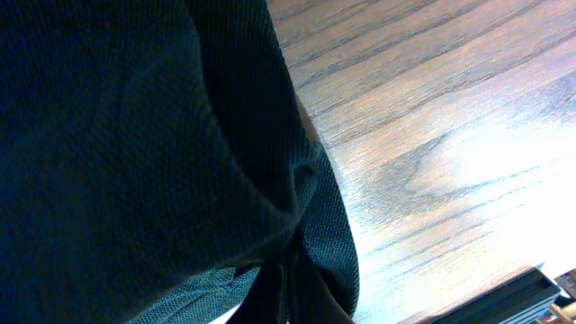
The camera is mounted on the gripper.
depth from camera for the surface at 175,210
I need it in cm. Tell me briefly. The z-distance from the camera to the surface at 175,210 is 7.0 cm.
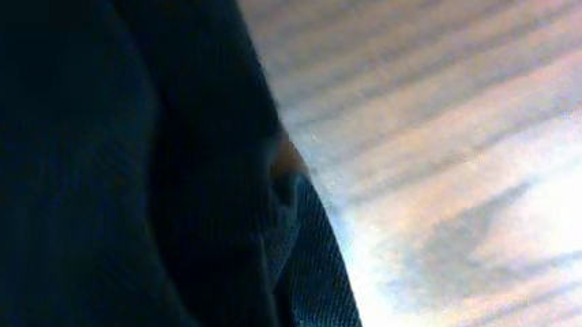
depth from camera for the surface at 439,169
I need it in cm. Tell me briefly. The z-distance from the camera to the surface at 439,169 is 9.6 cm.
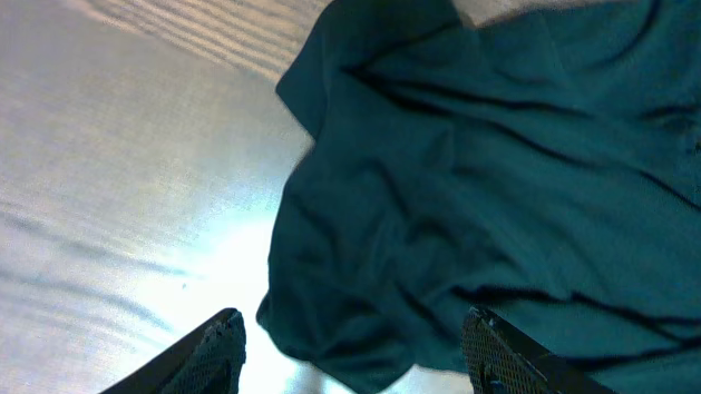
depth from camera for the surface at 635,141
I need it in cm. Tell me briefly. The z-distance from the camera to the surface at 635,141 is 33.0 cm.
